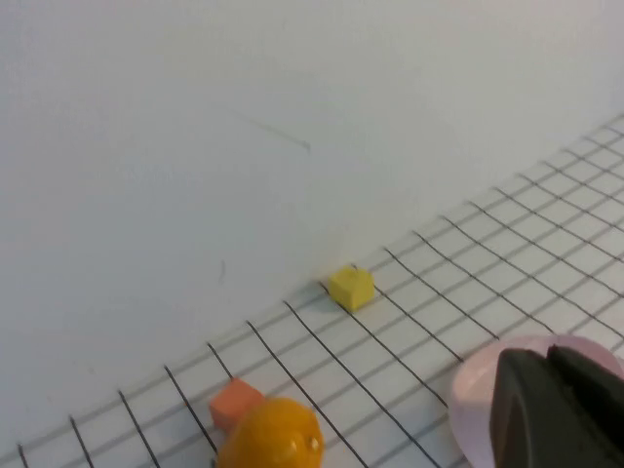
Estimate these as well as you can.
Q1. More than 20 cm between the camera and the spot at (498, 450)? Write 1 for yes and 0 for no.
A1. 0

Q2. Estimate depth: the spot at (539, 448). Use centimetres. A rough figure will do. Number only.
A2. 8

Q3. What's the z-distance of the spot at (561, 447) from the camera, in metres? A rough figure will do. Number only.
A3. 0.08

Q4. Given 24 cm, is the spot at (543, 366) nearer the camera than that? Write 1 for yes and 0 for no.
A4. 1

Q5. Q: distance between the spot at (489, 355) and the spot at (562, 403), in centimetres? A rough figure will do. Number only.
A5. 52

